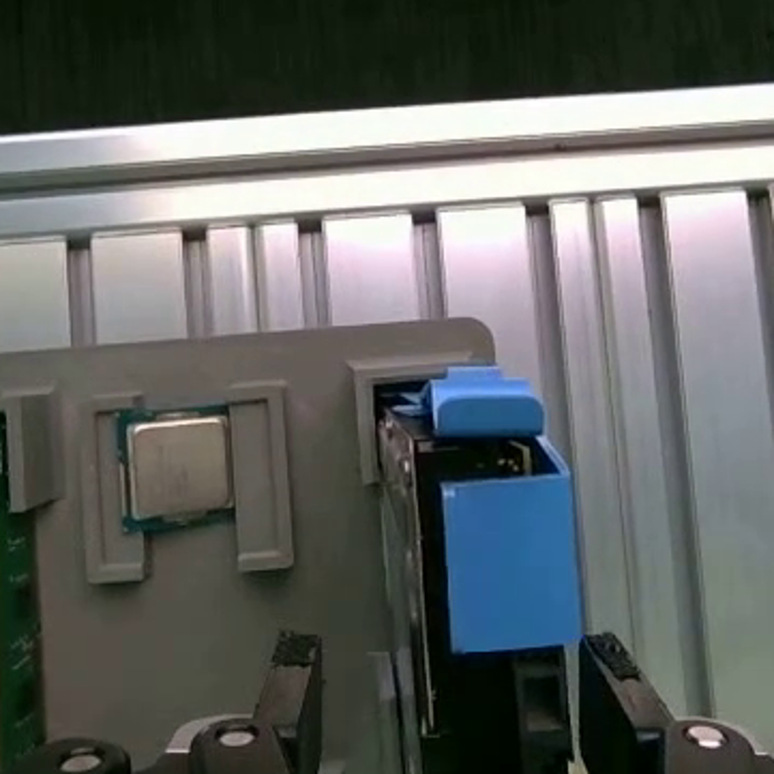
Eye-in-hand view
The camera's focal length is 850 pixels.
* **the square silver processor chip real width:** 3.1 cm
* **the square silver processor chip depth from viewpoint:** 26.7 cm
